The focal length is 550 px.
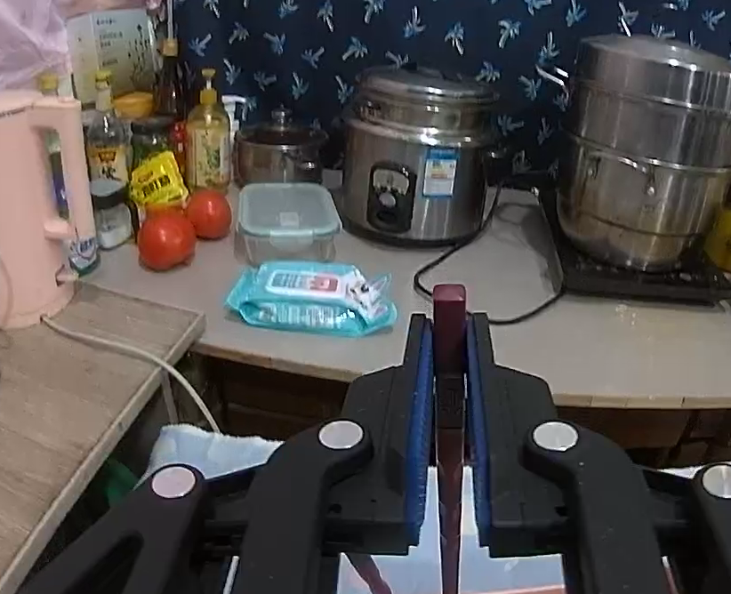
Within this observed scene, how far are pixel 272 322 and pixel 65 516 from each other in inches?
13.63

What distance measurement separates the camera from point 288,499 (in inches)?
2.88

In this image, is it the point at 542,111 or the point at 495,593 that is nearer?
the point at 495,593

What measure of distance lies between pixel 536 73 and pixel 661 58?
389 millimetres

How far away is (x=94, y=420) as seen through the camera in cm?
45.4

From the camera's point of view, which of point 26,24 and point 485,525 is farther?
point 26,24

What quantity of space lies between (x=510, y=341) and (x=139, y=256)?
54.5cm

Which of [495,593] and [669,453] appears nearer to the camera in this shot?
[495,593]

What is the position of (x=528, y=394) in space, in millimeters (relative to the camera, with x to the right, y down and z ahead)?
(29, 19, 98)

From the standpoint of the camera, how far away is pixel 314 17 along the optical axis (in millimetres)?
984

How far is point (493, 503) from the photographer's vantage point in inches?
2.95

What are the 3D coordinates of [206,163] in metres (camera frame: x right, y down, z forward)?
(-0.293, -0.230, 0.944)

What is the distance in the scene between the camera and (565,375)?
60.1 centimetres

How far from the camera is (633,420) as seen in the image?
28.23 inches

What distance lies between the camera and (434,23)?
0.935m

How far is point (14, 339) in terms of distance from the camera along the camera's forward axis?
0.528 meters

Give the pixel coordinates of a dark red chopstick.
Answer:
(450,499)

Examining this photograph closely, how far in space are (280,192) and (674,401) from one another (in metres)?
0.644
